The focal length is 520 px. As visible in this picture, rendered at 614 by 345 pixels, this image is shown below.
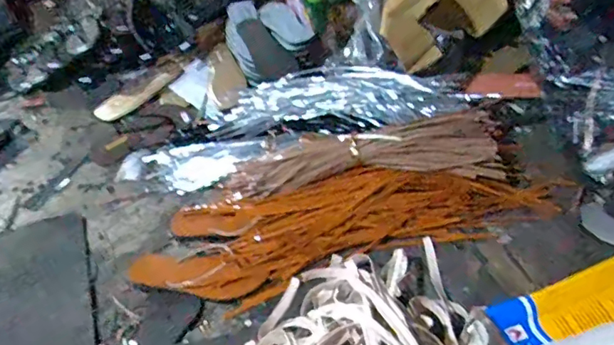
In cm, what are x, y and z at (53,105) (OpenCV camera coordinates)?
(-64.9, -17.1, 133.7)

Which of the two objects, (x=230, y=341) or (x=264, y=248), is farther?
(x=264, y=248)

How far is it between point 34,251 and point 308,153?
57.6cm

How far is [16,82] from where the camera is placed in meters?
1.387

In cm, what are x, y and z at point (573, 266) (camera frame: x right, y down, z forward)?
(42.2, 14.9, 82.6)

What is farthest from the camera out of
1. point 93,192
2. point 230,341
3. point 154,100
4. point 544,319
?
point 154,100

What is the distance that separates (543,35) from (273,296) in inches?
29.60

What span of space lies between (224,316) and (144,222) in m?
0.287

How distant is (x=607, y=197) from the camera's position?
0.951 meters

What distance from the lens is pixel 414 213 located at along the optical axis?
966 millimetres

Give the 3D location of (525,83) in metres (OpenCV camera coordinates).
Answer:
(0.470, -0.191, 1.123)

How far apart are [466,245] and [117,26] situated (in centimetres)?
107.0

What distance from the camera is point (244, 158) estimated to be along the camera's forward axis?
110.2 centimetres

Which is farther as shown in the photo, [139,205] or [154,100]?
[154,100]

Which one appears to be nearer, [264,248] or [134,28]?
[264,248]

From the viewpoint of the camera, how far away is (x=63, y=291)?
3.082 ft

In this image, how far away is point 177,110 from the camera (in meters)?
1.257

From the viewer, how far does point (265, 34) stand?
1318 mm

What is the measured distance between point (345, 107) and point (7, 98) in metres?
0.921

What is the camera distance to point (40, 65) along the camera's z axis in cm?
138.1

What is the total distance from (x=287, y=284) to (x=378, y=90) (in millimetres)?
451

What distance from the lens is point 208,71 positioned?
4.431 feet

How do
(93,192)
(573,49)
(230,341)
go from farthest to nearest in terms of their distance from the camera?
(93,192) → (573,49) → (230,341)
